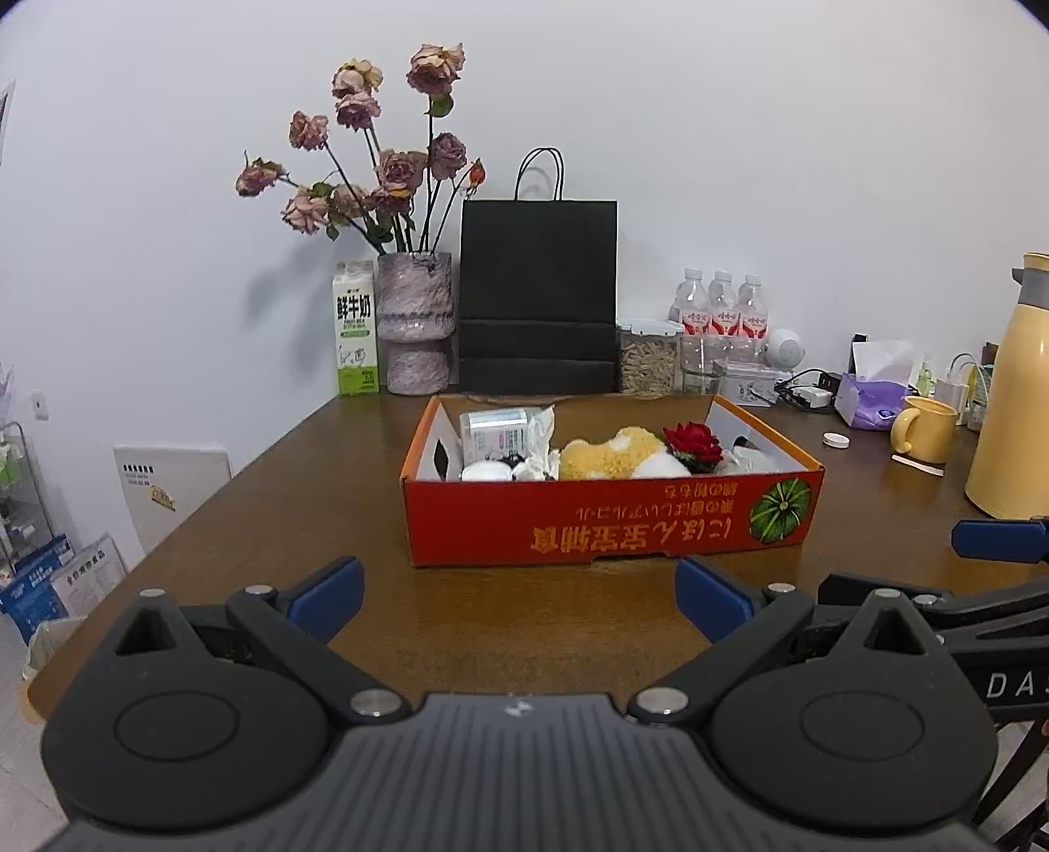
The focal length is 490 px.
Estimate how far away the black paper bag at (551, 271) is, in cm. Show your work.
Real size: about 25.0 cm
Opposite edges: (460, 271), (615, 272)
Size in pixels = sqrt((615 - 460)^2 + (272 - 271)^2) = 155 px
Depth = focal length * real size / size in pixels = 490 * 25.0 / 155 = 79.0 cm
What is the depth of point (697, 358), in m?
0.794
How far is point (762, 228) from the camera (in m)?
0.808
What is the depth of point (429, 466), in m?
0.392
